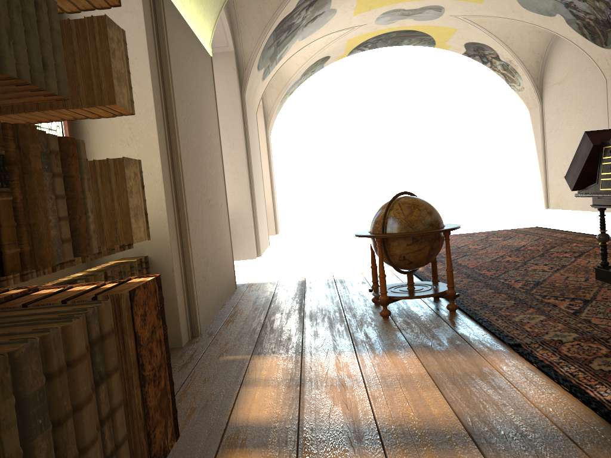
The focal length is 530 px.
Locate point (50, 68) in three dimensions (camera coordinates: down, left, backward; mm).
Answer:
(-432, 642, -1333)

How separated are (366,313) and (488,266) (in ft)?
10.9

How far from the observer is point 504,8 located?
17.3 metres

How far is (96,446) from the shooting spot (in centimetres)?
126

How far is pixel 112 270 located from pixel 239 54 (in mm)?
10020

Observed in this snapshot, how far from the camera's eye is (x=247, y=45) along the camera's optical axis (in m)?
13.2

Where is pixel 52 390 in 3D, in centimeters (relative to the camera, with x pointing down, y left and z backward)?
(32, 53, -111)

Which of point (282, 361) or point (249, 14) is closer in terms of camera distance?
point (282, 361)

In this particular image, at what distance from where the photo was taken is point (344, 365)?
4.62 metres

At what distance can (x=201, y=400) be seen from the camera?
162 inches

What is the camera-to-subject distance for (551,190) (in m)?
21.3

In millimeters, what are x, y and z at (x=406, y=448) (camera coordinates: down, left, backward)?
(1215, -587, -3071)

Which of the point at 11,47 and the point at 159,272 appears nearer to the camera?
the point at 11,47

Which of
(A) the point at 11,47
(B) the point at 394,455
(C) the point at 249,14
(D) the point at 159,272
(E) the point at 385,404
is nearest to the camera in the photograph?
(A) the point at 11,47

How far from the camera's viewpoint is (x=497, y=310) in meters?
5.90

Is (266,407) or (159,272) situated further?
(159,272)

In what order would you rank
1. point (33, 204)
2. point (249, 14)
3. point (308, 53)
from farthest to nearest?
point (308, 53), point (249, 14), point (33, 204)

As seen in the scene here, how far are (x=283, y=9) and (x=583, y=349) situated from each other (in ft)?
36.1

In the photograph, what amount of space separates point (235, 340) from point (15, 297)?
422 centimetres

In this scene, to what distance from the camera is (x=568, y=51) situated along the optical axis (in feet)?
62.0

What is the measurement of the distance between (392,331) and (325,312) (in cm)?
136

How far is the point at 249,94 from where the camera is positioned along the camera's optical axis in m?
14.4

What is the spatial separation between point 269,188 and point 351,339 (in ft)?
53.2
